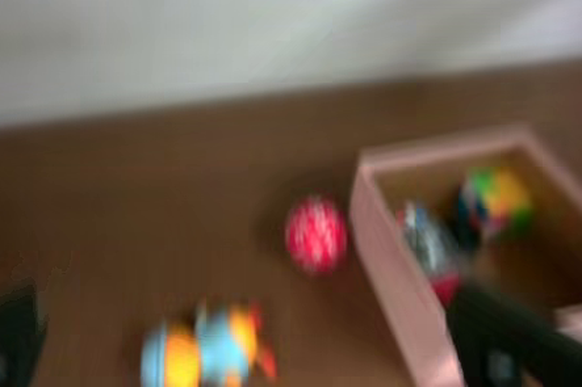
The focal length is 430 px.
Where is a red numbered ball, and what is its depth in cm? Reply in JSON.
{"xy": [317, 235], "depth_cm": 42.7}
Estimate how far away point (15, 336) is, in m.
0.084
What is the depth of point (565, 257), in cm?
42.2
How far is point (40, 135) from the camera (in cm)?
63.1
